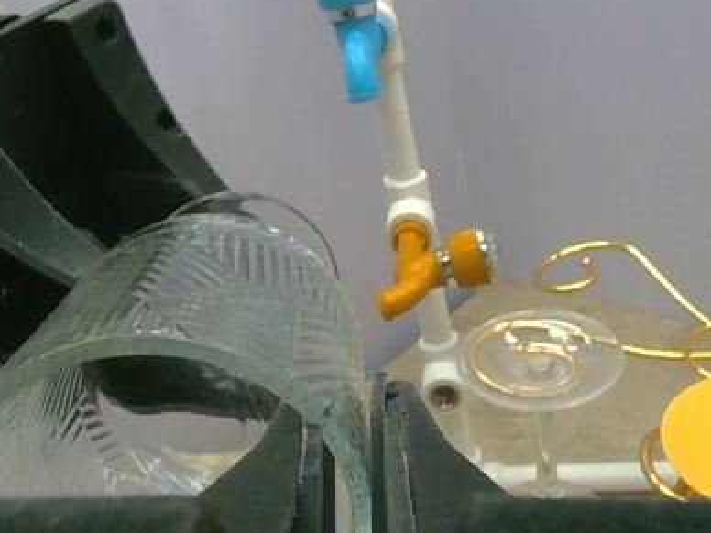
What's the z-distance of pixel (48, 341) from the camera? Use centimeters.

The camera is 12.4cm from pixel (48, 341).

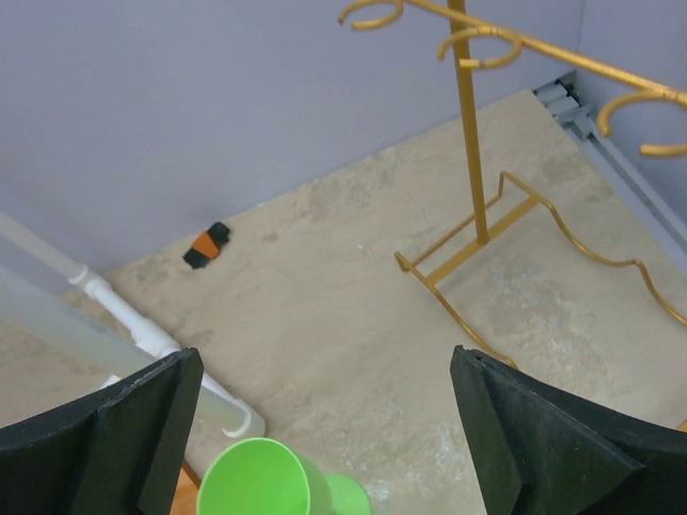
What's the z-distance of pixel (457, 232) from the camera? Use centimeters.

The camera is 55.2cm from pixel (457, 232).

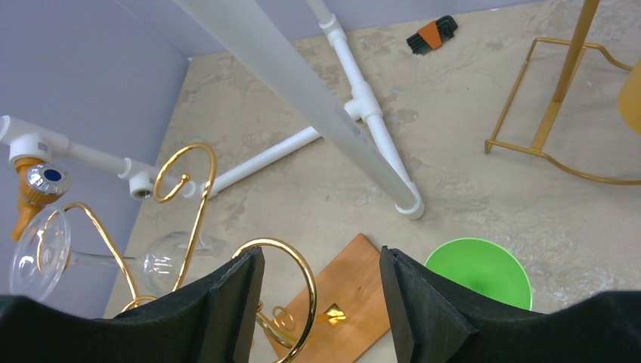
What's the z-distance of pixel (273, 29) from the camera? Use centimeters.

The camera is 15.8cm from pixel (273, 29).

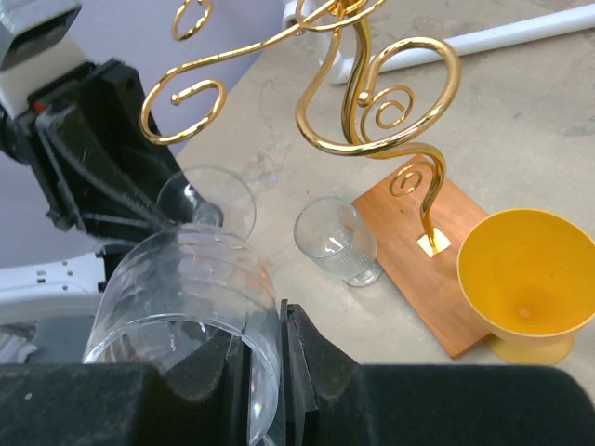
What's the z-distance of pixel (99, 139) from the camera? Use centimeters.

The camera is 24.0cm from pixel (99, 139).

